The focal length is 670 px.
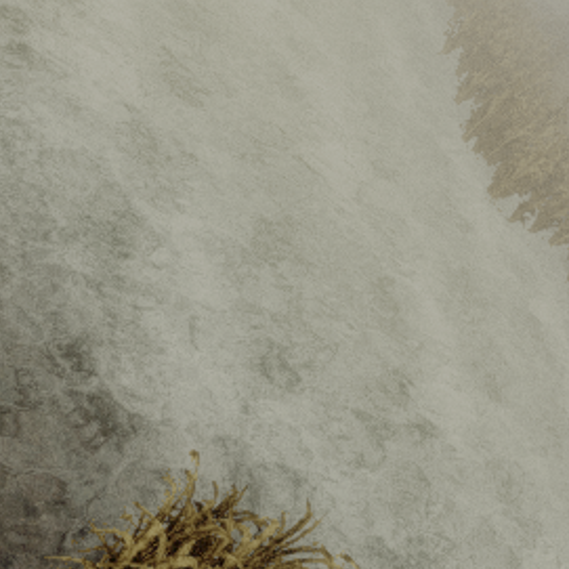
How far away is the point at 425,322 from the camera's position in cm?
1179

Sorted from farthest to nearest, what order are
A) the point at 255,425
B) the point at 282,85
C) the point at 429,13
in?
the point at 429,13 > the point at 282,85 > the point at 255,425

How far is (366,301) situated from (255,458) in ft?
14.4

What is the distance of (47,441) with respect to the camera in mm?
5531

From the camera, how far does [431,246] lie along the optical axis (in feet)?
45.5

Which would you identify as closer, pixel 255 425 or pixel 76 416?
pixel 76 416

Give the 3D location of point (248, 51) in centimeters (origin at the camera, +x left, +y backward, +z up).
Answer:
(76, -1369, 447)

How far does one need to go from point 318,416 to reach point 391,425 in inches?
57.5

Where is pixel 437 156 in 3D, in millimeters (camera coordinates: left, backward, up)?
(-3673, -17304, 3034)

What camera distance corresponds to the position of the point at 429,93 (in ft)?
65.6

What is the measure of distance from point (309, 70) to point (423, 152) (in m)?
3.51

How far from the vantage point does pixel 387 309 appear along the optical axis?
1118 centimetres

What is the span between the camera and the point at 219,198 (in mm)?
9826

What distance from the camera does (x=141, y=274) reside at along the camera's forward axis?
7.71m

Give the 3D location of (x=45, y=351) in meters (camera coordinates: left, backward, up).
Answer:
(2.26, -6.11, -0.64)

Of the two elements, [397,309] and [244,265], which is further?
[397,309]

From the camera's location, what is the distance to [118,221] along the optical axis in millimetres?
7992

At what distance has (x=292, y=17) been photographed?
54.2 ft

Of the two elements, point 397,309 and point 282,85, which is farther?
point 282,85

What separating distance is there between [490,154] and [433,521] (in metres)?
13.1

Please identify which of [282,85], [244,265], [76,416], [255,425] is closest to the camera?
[76,416]

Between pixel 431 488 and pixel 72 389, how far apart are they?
17.1 ft

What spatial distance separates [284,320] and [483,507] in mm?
3933
